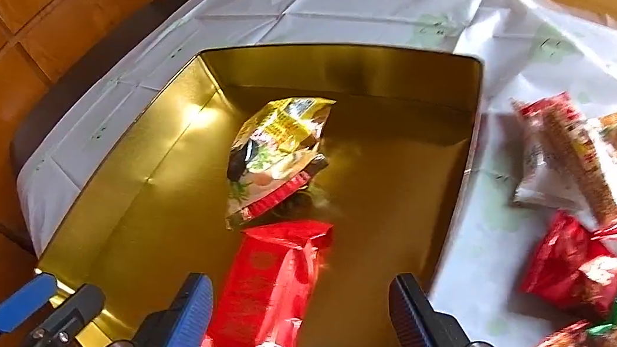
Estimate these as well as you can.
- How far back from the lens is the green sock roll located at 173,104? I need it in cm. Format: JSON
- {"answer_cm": null}
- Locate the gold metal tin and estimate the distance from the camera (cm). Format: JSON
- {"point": [115, 197], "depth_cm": 29.8}
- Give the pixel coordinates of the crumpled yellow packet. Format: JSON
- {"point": [279, 150]}
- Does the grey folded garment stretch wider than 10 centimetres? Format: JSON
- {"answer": null}
